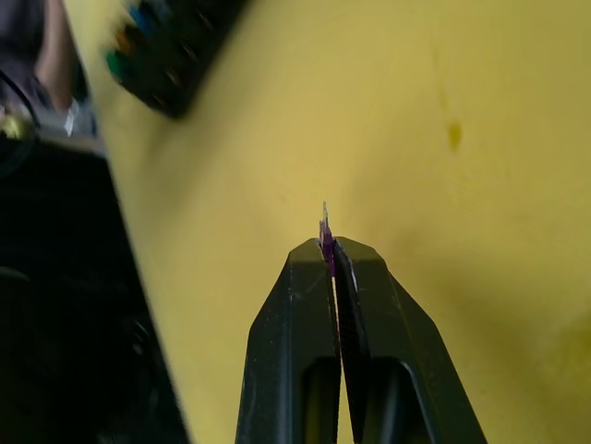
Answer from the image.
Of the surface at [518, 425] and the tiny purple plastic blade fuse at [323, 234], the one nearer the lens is the surface at [518, 425].
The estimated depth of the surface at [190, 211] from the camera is 8 inches.
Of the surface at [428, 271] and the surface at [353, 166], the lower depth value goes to the surface at [428, 271].
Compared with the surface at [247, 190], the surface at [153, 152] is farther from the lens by 3 inches.
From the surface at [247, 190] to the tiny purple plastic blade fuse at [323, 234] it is 3 inches.
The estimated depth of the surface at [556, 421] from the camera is 3 inches.
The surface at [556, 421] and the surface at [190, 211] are 7 inches apart.
